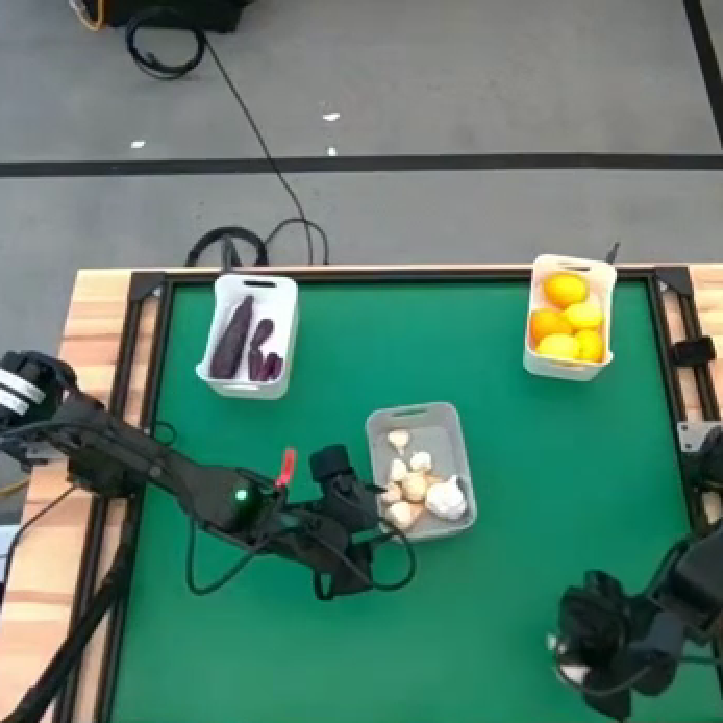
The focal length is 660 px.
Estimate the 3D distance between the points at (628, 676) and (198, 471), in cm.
50.9
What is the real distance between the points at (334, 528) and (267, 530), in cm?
7.5
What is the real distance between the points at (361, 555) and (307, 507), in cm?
9.5
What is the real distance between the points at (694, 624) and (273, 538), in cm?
46.3
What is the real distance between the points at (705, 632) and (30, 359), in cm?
77.1
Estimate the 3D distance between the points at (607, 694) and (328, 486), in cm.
41.1
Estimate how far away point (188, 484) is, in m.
0.71
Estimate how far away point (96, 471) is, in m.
0.89
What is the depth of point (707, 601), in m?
0.70
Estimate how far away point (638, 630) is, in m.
0.71
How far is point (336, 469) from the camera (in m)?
0.85
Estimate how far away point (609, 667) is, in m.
0.79
